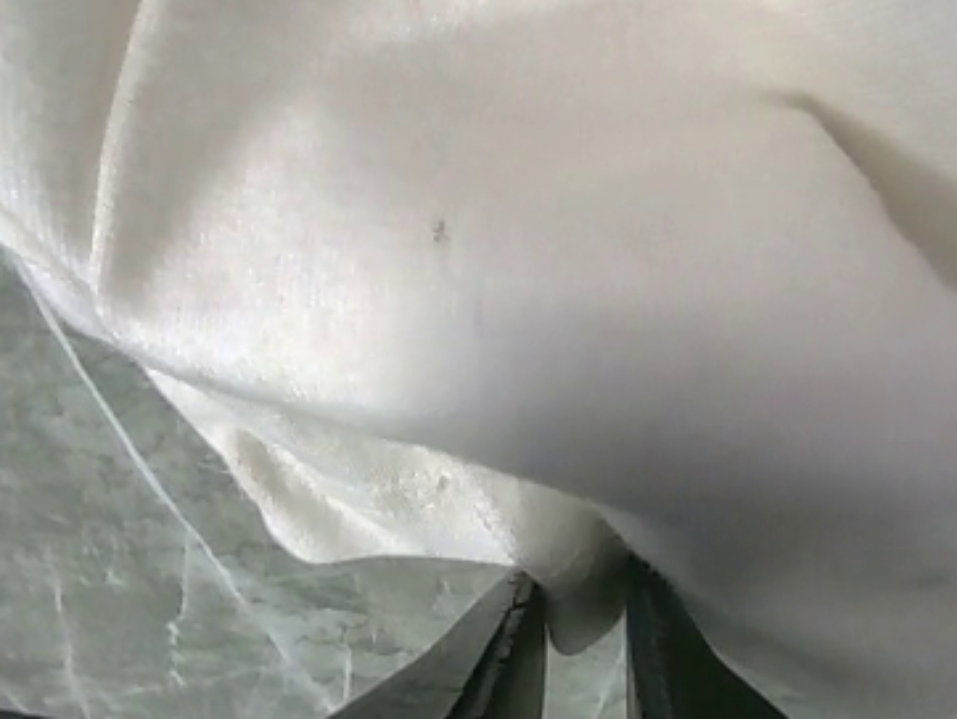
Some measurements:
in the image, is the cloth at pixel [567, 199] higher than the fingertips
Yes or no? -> yes
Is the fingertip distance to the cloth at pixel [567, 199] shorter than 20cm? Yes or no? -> yes
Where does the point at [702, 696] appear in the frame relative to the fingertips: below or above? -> below
